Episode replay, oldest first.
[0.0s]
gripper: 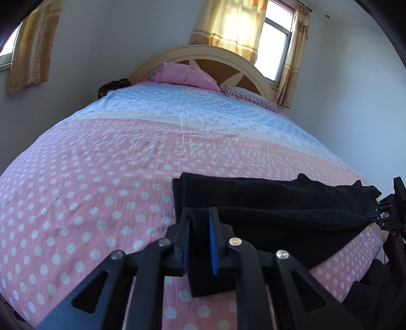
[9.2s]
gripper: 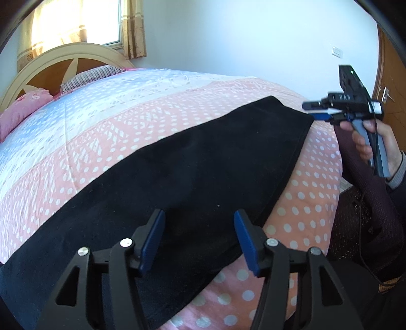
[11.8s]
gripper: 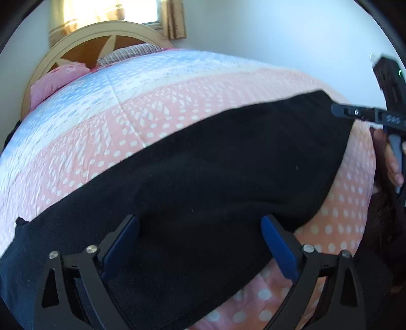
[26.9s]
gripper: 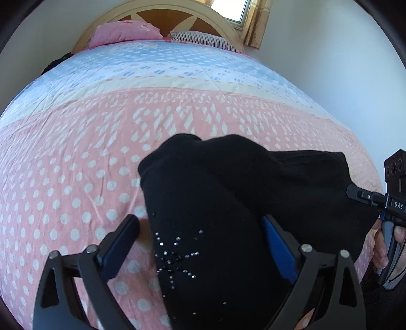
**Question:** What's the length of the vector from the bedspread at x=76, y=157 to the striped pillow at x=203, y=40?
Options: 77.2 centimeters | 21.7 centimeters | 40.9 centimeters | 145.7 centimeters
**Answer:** 145.7 centimeters

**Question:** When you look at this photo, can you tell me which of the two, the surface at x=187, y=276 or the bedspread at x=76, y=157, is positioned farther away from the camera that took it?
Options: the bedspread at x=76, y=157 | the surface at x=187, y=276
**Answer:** the bedspread at x=76, y=157

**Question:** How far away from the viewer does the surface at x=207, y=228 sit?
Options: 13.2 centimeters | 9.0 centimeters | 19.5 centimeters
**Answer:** 9.0 centimeters

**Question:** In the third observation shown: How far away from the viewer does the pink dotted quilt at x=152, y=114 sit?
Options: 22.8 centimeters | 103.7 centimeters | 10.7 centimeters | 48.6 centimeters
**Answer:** 22.8 centimeters

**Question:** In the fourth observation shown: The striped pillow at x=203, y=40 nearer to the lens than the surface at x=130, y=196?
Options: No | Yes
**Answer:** No

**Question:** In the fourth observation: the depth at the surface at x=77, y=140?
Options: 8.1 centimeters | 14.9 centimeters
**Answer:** 14.9 centimeters

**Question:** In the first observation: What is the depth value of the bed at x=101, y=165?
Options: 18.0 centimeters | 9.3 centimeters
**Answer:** 18.0 centimeters

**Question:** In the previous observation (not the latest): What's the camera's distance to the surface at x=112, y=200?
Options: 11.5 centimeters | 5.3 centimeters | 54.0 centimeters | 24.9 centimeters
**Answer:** 11.5 centimeters

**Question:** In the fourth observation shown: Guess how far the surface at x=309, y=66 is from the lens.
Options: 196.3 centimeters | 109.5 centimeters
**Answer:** 109.5 centimeters

